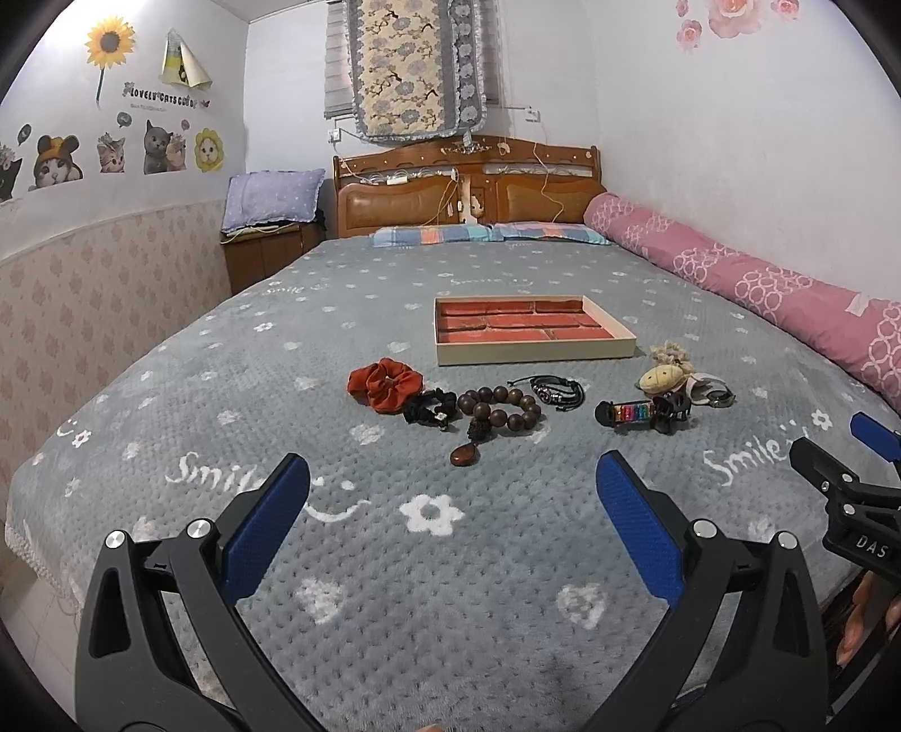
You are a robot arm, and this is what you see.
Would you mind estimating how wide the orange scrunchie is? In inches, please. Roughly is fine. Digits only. 3
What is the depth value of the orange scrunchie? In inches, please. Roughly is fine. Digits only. 17
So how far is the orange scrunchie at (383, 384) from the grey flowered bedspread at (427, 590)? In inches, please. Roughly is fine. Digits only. 10
